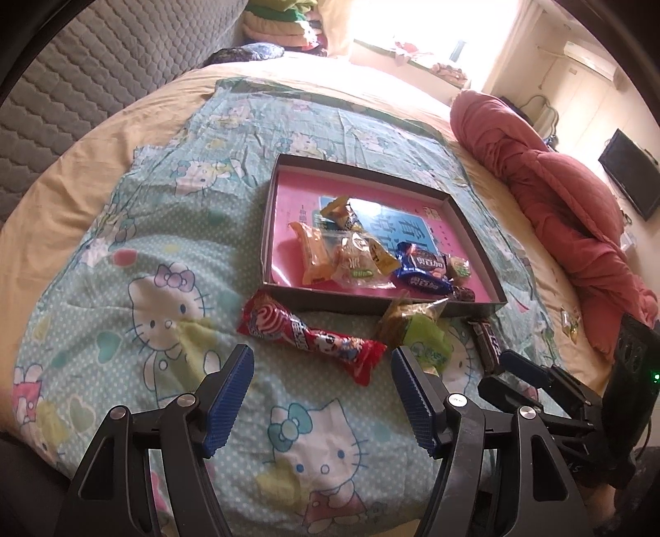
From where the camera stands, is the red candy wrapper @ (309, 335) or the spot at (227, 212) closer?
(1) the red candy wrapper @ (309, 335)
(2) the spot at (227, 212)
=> 1
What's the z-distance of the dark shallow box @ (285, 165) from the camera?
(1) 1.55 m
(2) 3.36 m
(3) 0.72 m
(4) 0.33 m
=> 4
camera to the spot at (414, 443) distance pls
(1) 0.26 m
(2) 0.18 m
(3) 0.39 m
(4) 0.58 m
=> 2
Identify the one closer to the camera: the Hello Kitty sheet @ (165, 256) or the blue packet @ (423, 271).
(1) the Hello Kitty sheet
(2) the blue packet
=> 1
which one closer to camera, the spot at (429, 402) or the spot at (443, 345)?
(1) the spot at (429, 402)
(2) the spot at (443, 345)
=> 1
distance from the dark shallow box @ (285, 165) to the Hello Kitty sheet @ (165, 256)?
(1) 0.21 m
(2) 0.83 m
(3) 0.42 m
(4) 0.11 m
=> 1
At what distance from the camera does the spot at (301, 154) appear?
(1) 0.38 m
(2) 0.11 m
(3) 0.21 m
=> 1
